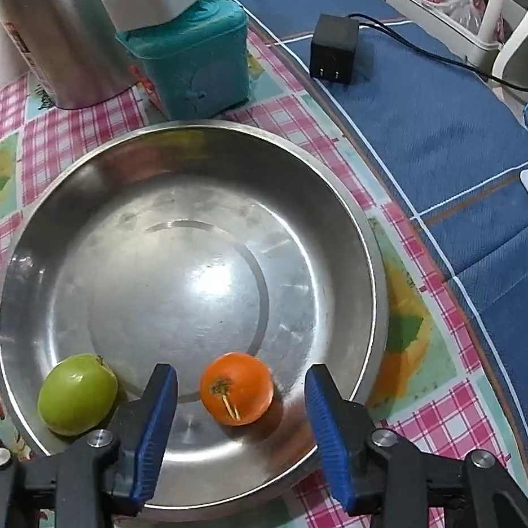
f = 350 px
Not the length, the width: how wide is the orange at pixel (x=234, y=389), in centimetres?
3.5 centimetres
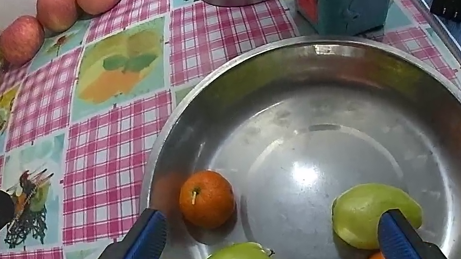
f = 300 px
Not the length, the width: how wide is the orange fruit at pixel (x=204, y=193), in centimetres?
3.5 centimetres
